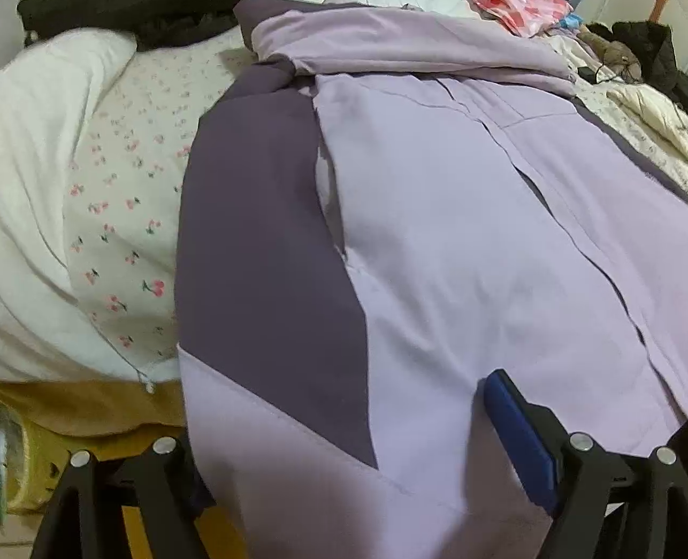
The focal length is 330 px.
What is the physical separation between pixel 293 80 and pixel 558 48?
3.273ft

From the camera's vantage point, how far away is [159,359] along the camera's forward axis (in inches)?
10.54

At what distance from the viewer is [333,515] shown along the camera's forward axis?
0.073m

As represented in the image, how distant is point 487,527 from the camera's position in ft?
0.251

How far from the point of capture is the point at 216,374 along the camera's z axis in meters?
0.091

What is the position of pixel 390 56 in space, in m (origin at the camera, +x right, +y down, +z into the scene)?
(0.049, -0.266, 0.327)

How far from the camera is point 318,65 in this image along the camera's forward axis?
296 mm

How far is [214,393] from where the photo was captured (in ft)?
0.282

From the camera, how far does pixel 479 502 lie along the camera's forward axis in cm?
8.3

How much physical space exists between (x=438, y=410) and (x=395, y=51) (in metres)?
0.395

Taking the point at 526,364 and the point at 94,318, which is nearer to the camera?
the point at 526,364

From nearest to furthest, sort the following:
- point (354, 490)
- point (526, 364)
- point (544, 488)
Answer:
point (544, 488), point (354, 490), point (526, 364)

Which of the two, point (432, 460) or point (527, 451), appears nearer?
point (527, 451)

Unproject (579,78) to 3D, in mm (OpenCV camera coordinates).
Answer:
(621, -563, 601)

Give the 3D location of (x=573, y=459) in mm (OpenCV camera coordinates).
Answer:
(54, 43, 56)

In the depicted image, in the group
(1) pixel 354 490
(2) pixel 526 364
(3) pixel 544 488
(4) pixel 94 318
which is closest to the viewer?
(3) pixel 544 488

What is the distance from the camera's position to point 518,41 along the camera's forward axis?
1.124 ft

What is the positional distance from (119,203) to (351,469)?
23.9cm

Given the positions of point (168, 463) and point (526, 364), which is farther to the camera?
point (526, 364)

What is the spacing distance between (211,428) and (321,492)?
35 mm

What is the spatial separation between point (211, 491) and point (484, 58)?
502mm

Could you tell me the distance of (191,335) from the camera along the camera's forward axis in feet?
0.327

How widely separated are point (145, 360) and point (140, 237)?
0.120 m
